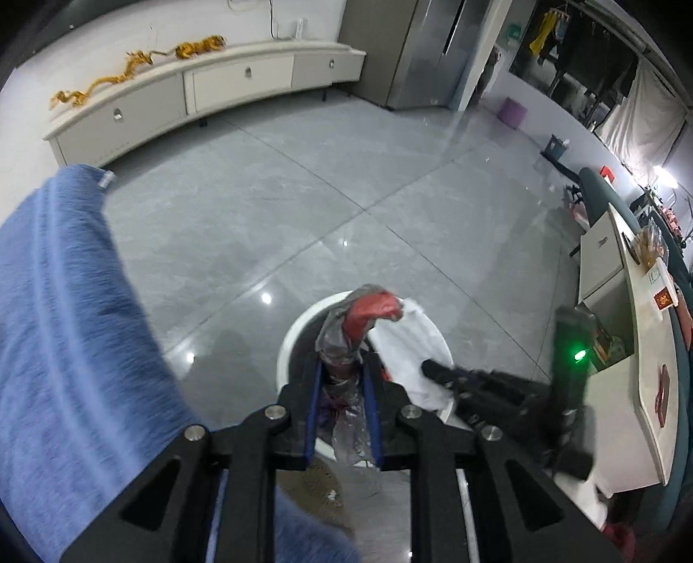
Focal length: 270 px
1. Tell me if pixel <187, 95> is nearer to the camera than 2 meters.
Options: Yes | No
Yes
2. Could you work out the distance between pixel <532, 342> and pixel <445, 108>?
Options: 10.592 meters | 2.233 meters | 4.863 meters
2.233 meters
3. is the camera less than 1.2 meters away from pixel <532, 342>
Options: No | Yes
Yes
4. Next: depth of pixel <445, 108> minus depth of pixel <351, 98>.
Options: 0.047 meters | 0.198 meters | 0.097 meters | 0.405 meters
0.405 meters
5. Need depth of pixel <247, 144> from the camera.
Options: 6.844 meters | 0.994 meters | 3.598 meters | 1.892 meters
0.994 meters
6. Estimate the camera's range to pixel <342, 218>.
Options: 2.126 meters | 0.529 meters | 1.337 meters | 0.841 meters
0.841 meters
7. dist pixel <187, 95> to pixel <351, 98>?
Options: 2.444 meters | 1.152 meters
1.152 meters
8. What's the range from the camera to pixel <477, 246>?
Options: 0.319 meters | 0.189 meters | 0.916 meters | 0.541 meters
0.916 meters
